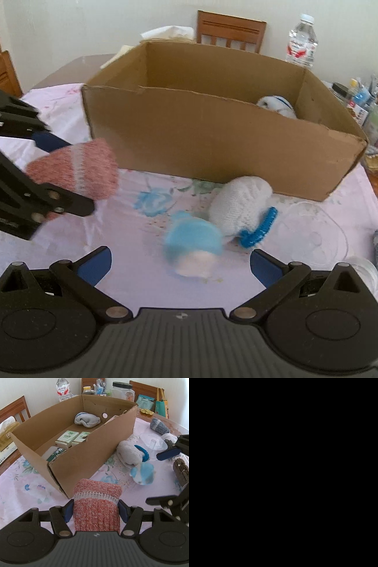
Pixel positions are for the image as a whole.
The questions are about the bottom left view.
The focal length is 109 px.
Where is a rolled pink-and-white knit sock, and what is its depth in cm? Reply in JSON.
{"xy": [97, 506], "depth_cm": 12.7}
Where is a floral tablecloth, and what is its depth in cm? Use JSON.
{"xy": [18, 494], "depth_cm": 21.1}
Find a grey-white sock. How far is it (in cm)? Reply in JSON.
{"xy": [87, 421], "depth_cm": 32.8}
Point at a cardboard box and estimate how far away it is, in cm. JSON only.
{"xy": [83, 459], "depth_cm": 16.7}
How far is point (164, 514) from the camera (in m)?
0.080
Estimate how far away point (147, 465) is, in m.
0.189
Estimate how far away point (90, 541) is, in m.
0.050
